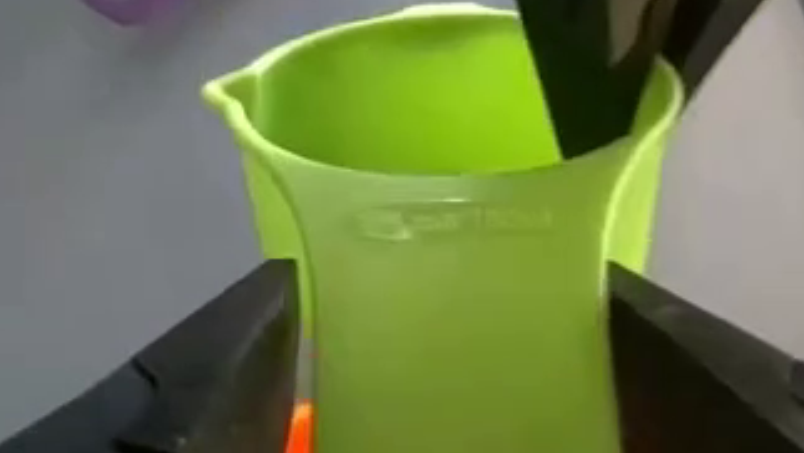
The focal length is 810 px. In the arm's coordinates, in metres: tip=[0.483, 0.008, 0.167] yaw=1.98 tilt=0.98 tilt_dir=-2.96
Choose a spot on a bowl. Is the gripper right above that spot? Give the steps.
Bowl: at (459, 294)
Spot straight below the gripper: (455, 305)
Error right in the image ≈ -0.003 m
Error up in the image ≈ -0.002 m
Image right, in the arm's axes = (cos(yaw), sin(yaw)) = (cos(1.98), sin(1.98)) = (-0.398, 0.917)
Image up, in the arm's axes = (-sin(yaw), cos(yaw)) = (-0.917, -0.398)
Move = error right * image right + error up * image up = -0.003 * (-0.398, 0.917) + (-0.002) * (-0.917, -0.398) = (0.003, -0.002) m
New position = tip + move = (0.483, 0.008) + (0.003, -0.002) = (0.486, 0.006) m
Distance to move = sqrt(0.003^2 + (-0.002)^2) = 0.004 m
Lined up (within 0.02 m)? 0.004 < 0.02, so yes
